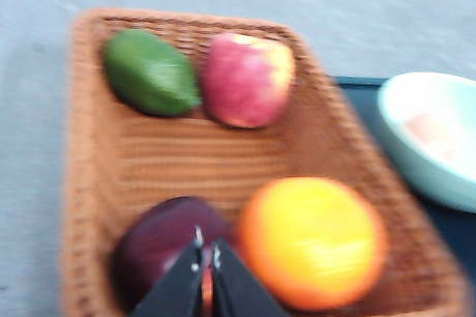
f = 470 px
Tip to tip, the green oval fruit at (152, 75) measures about three inches.
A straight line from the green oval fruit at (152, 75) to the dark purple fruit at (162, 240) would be six inches long.
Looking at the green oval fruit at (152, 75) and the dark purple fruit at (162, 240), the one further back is the green oval fruit.
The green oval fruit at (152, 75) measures two inches across.
